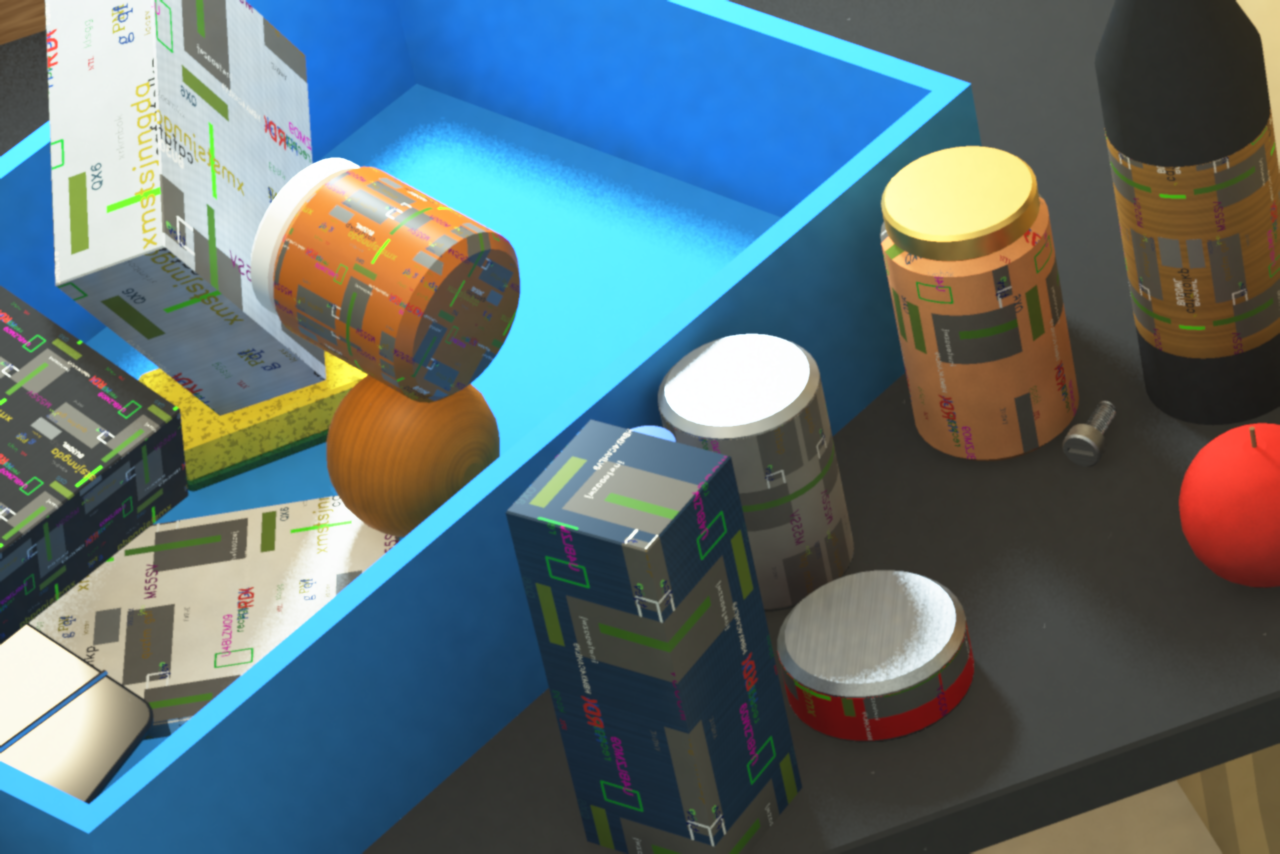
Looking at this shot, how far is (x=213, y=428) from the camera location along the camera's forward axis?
2.712 meters

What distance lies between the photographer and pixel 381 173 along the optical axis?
2.610 meters

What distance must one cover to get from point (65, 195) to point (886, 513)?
0.410 meters

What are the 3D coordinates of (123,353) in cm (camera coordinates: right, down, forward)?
(-25.9, -3.7, 282.2)

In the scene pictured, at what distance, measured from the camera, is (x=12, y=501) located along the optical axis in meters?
2.529

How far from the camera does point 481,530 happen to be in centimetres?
249.3

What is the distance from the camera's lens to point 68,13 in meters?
2.669

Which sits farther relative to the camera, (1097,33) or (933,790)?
(1097,33)

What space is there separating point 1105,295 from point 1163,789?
2.584ft

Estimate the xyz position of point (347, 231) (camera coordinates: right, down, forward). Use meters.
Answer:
(-0.134, -0.089, 2.573)

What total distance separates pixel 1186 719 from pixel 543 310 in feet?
1.532

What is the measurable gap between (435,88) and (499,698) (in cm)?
51.6

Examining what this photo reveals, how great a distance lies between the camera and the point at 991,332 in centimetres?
258.2

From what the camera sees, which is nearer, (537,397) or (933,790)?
(933,790)

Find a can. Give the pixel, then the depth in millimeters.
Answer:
(770, 453), 2519 millimeters

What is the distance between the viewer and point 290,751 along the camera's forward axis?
243.9 centimetres

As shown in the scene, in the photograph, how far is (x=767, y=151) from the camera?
9.148ft
